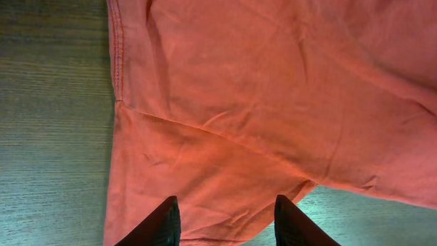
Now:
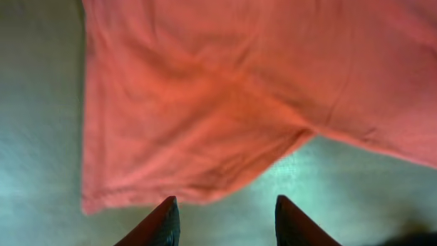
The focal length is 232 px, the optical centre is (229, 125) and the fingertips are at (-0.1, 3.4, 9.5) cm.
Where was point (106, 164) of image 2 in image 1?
[125, 220]
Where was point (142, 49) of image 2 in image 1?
[159, 122]
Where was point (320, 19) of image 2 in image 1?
[309, 86]
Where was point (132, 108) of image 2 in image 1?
[151, 171]
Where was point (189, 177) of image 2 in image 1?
[200, 230]
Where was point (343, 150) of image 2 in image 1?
[347, 198]
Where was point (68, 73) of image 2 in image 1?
[99, 145]
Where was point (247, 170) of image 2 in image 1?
[254, 222]
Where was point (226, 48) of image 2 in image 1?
[229, 116]
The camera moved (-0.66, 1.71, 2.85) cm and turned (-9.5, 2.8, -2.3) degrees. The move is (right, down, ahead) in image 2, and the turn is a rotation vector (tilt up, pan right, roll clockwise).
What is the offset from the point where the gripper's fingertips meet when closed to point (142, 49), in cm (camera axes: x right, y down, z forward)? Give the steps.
Same point in image 1: (159, 122)
Lens distortion: small
With the camera's turn undone = (159, 122) rotated by (9.5, -2.8, 2.3) degrees = (146, 80)
Parallax in y = 80 - 49 = 31 px
Pixels from centre = 80 - 125 = -45 px
Depth = (focal length × move down - pixels from centre × move ahead) / parallax = (232 × 1.71 - (-45) × 2.85) / 31 = (396.72 - (-128.25)) / 31 = 524.97 / 31 = 16.9 cm
Right of the camera = (x - centre x) × depth / focal length = (142 - 229) × 16.9 / 232 = -6.3 cm
Down from the camera = (y - centre y) × depth / focal length = (49 - 125) × 16.9 / 232 = -5.5 cm
From the fingertips = (right, down, depth) - fingertips = (-6.3, -5.5, 16.9) - (-0.1, 3.4, 9.5) = (-6.2, -8.9, 7.4) cm
Is that point where the fingertips would close? no
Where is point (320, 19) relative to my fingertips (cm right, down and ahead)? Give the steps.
Same point in image 1: (309, 86)
Lens distortion: small
With the camera's turn undone = (309, 86) rotated by (9.5, -2.8, 2.3) degrees = (302, 49)
Parallax in y = 49 - 19 = 30 px
Pixels from centre = 49 - 125 = -76 px
Depth = (focal length × move down - pixels from centre × move ahead) / parallax = (232 × 1.71 - (-76) × 2.85) / 30 = (396.72 - (-216.6)) / 30 = 613.32 / 30 = 20.4 cm
Right of the camera = (x - centre x) × depth / focal length = (320 - 229) × 20.4 / 232 = 8.0 cm
Down from the camera = (y - centre y) × depth / focal length = (19 - 125) × 20.4 / 232 = -9.3 cm
From the fingertips = (right, down, depth) - fingertips = (8.0, -9.3, 20.4) - (-0.1, 3.4, 9.5) = (8.1, -12.7, 10.9) cm
Is that point where the fingertips would close? no
